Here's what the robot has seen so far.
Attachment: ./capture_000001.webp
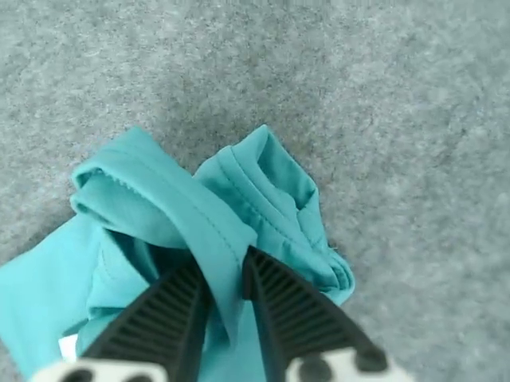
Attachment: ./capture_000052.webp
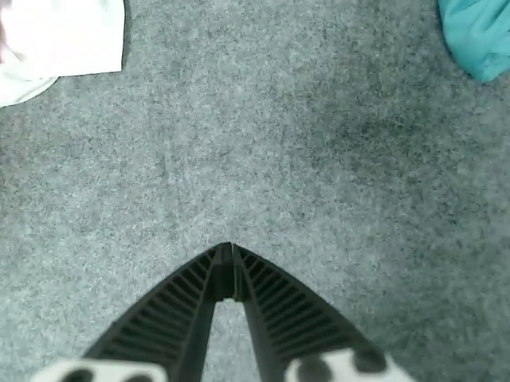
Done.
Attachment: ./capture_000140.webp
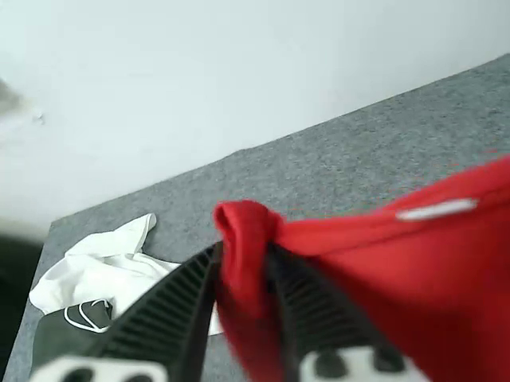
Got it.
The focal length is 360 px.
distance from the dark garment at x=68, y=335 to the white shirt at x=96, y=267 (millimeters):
93
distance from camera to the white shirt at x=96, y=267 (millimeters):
508
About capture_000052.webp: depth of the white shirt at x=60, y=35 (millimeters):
234
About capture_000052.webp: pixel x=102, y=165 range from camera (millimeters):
250
